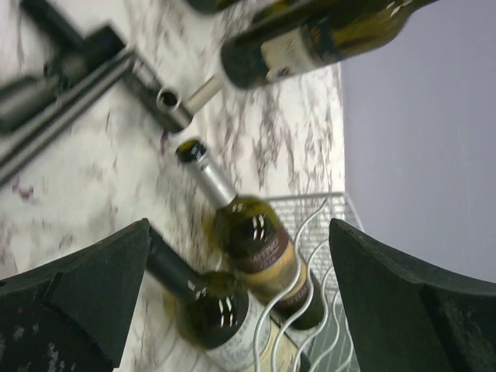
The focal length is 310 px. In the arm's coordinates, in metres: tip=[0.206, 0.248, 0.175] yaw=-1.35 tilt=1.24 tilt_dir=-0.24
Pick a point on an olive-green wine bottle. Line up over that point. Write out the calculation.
Olive-green wine bottle: at (315, 34)
Where the gripper would land: (86, 231)
Gap right in the image ≈ 0.156 m
Gap up in the image ≈ 0.200 m
Image right, in the arm's axes = (cos(yaw), sin(yaw)) = (cos(-1.35), sin(-1.35)) = (0.219, -0.976)
Image up, in the arm's axes = (-sin(yaw), cos(yaw)) = (0.976, 0.219)
Move = gap right × image right + gap up × image up = 0.156 × (0.219, -0.976) + 0.200 × (0.976, 0.219) = (0.229, -0.108) m
Target = tip + move = (0.206, 0.248) + (0.229, -0.108) = (0.435, 0.140) m
Distance to move = √(0.229² + (-0.108)²) = 0.253 m
Lined up before the move (within 0.02 m)? 0.253 ≥ 0.02, so no
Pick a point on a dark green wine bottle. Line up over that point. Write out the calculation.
Dark green wine bottle: at (218, 313)
Where the gripper would land: (86, 231)
Gap right in the image ≈ 0.084 m
Gap up in the image ≈ -0.072 m
Image right, in the arm's axes = (cos(yaw), sin(yaw)) = (cos(-1.35), sin(-1.35)) = (0.219, -0.976)
Image up, in the arm's axes = (-sin(yaw), cos(yaw)) = (0.976, 0.219)
Move = gap right × image right + gap up × image up = 0.084 × (0.219, -0.976) + (-0.072) × (0.976, 0.219) = (-0.052, -0.098) m
Target = tip + move = (0.206, 0.248) + (-0.052, -0.098) = (0.154, 0.150) m
Distance to move = √((-0.052)² + (-0.098)²) = 0.111 m
Lined up before the move (within 0.02 m)? 0.111 ≥ 0.02, so no
